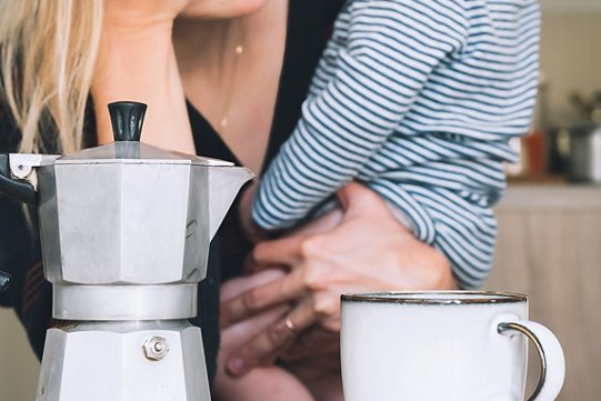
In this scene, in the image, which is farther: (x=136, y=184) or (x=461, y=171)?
(x=461, y=171)

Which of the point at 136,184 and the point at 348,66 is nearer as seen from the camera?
the point at 136,184

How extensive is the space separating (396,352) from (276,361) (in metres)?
0.52

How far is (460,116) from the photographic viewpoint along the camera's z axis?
1.13 m

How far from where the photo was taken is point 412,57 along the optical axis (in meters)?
1.05

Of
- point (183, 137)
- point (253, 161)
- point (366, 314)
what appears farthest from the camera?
point (253, 161)

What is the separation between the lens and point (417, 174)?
1.14m

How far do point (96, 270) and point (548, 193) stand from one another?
1540 millimetres

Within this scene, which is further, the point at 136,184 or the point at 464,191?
the point at 464,191

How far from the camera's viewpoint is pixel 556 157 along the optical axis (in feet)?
10.4

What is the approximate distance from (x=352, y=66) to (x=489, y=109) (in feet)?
0.54

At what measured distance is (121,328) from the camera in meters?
0.67

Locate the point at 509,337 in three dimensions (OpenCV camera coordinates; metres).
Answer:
(0.11, 0.07, 0.64)

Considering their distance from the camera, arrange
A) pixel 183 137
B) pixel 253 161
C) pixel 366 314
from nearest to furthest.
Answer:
pixel 366 314 → pixel 183 137 → pixel 253 161

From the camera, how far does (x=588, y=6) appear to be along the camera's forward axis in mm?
3417

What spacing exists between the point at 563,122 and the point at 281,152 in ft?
7.82

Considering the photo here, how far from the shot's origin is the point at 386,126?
106 cm

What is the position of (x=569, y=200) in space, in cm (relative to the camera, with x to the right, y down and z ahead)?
(46, 0, 210)

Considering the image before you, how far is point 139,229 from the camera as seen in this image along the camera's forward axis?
2.14ft

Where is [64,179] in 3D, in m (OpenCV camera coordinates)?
(-0.13, -0.01, 0.66)

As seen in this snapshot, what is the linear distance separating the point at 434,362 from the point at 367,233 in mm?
475

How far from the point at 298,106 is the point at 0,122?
286mm

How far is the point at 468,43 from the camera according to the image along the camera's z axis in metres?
1.10
